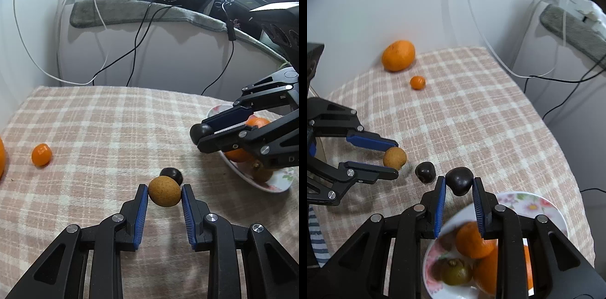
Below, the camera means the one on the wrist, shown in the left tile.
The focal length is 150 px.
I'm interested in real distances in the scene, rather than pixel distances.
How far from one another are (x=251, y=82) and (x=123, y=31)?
0.478 metres

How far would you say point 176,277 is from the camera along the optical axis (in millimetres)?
99

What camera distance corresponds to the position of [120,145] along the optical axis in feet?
0.633

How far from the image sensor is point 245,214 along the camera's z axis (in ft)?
0.480

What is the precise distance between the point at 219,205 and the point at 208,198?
0.017 metres

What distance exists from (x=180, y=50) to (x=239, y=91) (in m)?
0.285

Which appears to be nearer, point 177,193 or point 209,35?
point 177,193

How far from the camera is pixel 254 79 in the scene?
430mm

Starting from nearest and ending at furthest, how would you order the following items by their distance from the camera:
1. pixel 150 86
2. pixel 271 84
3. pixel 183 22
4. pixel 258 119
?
pixel 271 84 < pixel 258 119 < pixel 183 22 < pixel 150 86

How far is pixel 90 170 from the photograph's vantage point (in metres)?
0.162

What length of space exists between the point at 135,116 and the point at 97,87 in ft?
0.388

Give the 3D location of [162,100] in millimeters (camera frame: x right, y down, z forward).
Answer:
(24, -93, 278)

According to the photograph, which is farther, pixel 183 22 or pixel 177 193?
pixel 183 22

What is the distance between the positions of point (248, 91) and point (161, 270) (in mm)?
202

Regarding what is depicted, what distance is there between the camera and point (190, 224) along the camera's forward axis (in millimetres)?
76

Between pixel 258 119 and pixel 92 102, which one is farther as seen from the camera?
pixel 92 102

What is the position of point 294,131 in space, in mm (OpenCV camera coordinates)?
(98, -12, 70)

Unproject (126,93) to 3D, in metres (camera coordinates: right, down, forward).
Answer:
(-0.045, -0.104, 0.271)

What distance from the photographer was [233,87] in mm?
467

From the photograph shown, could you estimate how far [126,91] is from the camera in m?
0.276

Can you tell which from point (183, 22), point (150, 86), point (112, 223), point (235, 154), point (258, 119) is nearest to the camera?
point (112, 223)

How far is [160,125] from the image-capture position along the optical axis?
0.228 m
